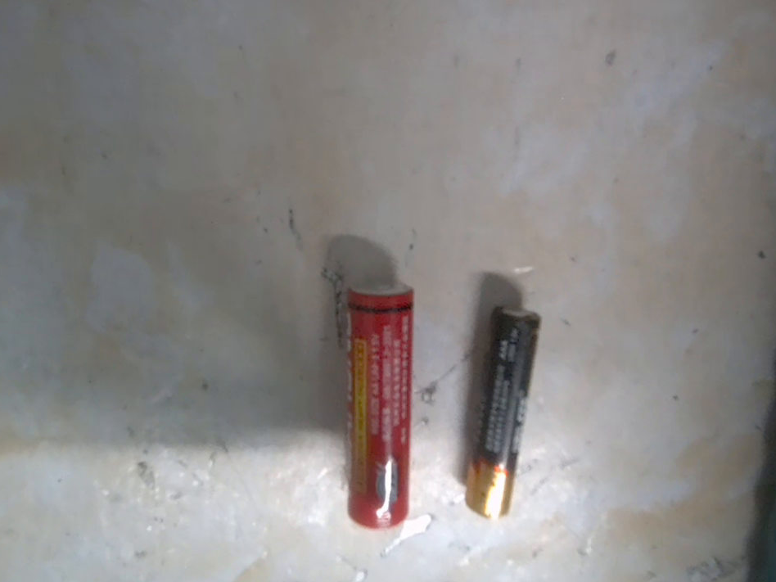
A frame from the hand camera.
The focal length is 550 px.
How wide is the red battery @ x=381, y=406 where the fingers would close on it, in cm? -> Something like 1.2cm.
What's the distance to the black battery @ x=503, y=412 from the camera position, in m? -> About 0.115m from the camera.
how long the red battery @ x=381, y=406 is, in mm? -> 46mm, roughly.
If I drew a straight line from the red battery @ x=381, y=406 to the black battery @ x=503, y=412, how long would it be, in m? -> About 0.026m, straight-line.
